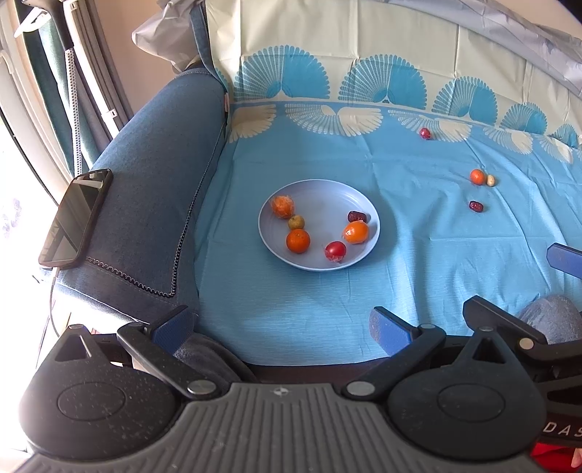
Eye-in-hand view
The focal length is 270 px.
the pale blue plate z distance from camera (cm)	48.0
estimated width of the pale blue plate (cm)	19.9
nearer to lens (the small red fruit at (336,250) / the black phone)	black phone
